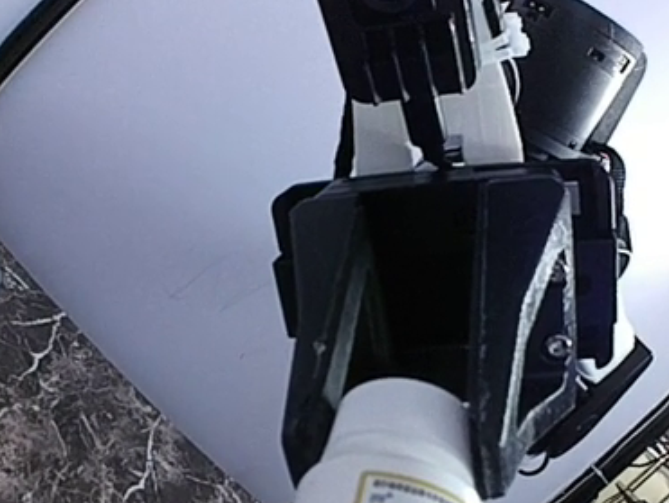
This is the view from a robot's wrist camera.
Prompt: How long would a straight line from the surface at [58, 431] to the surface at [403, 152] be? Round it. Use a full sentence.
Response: distance from the surface at [58, 431] to the surface at [403, 152] is roughly 49 centimeters

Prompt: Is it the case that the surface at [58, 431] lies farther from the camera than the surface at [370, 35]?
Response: Yep

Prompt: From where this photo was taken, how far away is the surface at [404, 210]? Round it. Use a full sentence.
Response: From the viewpoint of this photo, the surface at [404, 210] is 17 centimeters away.

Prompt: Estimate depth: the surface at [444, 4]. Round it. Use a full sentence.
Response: The surface at [444, 4] appears at a camera distance of 14 centimeters.

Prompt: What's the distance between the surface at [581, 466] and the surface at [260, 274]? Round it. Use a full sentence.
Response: The 3D distance between the surface at [581, 466] and the surface at [260, 274] comes to 55 centimeters.

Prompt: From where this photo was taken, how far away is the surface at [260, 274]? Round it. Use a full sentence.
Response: Looking through the camera, the surface at [260, 274] is about 79 centimeters away.

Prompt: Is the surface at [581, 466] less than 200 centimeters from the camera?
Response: Yep

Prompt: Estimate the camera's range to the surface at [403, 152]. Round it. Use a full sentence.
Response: From the lens, the surface at [403, 152] is about 18 centimeters away.

